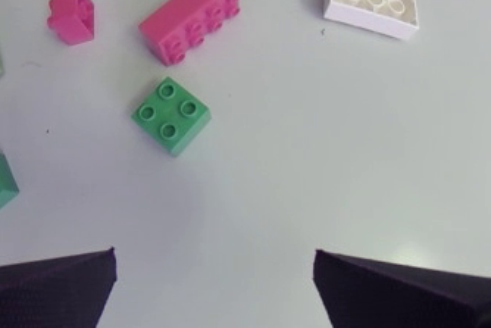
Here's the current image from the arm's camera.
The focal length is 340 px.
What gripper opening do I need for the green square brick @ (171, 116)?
1.4 inches
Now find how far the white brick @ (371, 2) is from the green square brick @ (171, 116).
5.9 inches
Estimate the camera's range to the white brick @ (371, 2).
7.2 inches
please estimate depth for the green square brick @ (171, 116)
7.0 inches
